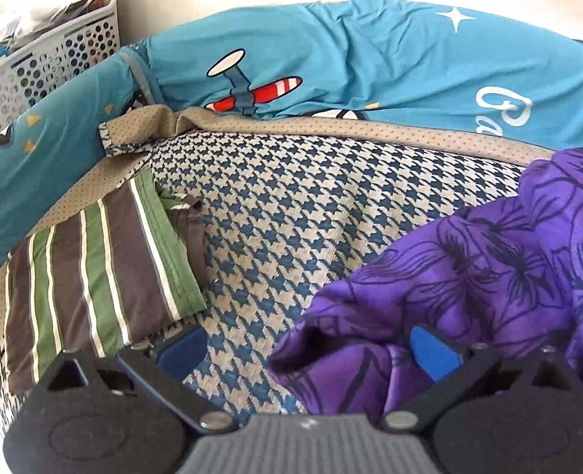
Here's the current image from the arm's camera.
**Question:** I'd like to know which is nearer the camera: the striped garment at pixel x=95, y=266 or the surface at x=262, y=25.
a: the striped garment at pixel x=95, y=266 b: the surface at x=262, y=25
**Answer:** a

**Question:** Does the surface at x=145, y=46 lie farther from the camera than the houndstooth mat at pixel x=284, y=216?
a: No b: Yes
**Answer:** b

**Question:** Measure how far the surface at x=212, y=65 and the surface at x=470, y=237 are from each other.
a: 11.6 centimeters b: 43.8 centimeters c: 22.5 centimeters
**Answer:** b

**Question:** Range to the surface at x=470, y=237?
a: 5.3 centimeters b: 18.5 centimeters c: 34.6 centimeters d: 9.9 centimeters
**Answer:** b

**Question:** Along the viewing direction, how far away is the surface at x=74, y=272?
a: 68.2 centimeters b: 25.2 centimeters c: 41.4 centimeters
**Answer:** b

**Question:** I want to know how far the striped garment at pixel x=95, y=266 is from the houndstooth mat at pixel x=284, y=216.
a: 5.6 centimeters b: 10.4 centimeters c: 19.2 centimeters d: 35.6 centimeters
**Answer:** c

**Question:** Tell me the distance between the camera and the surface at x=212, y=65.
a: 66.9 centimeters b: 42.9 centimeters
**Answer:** b

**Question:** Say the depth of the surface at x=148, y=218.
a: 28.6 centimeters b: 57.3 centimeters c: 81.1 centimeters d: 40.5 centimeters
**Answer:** a

